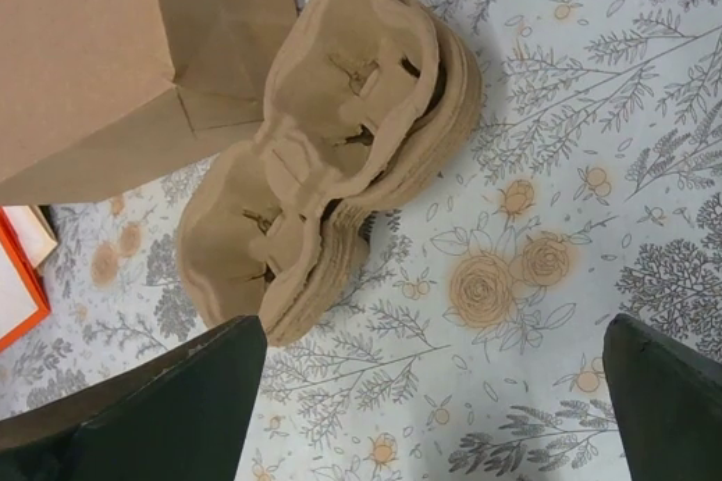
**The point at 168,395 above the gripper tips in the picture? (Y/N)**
N.

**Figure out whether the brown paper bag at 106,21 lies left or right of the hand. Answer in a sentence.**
For alignment with the brown paper bag at 106,21, the direction of travel is left.

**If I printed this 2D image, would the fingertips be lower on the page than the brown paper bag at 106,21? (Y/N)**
Y.

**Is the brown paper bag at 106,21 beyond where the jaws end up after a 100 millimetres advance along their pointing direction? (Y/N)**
Y.

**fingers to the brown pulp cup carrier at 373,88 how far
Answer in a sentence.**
The distance separating the brown pulp cup carrier at 373,88 from the fingertips is 229 millimetres.

